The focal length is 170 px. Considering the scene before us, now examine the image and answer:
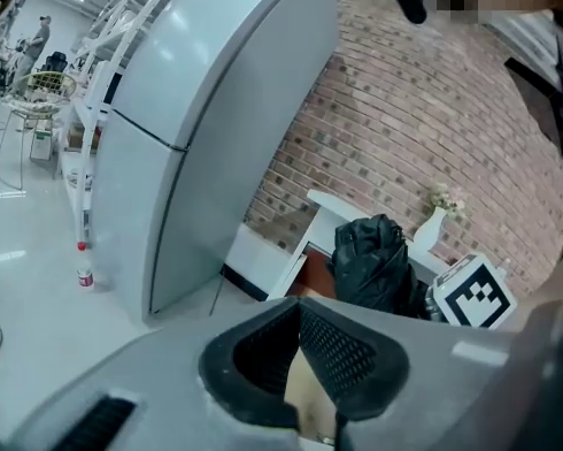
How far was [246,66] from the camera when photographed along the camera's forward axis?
13.75 inches

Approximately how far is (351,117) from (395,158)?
298mm

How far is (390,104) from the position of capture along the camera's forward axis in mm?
649

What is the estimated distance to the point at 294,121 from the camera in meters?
0.817

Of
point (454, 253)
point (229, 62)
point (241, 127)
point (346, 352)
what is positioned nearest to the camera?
point (346, 352)

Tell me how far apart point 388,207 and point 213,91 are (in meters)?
0.833

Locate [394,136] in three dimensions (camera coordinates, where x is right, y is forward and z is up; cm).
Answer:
(54.2, 67.6, 43.0)

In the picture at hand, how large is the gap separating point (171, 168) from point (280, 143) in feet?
2.077

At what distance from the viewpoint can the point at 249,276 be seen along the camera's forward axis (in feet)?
3.331

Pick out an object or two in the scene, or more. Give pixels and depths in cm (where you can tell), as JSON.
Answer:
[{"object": "small bottle", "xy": [83, 264]}, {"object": "umbrella", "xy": [373, 261]}, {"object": "white vase", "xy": [431, 226], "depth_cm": 63.5}, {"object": "drawer", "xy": [315, 282], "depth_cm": 40.5}, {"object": "brick wall", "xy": [424, 106], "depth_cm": 59.0}, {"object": "tall fridge", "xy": [206, 93], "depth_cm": 31.7}]

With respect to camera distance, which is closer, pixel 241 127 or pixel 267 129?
pixel 241 127

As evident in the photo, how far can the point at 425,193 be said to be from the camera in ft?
2.216

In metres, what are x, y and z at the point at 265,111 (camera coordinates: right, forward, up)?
(-0.062, 0.550, 0.407)

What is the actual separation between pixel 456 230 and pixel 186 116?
1.127m

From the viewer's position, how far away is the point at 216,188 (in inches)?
22.80

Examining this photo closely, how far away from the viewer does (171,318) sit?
666mm

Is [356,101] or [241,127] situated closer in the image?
[241,127]

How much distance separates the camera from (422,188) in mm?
677
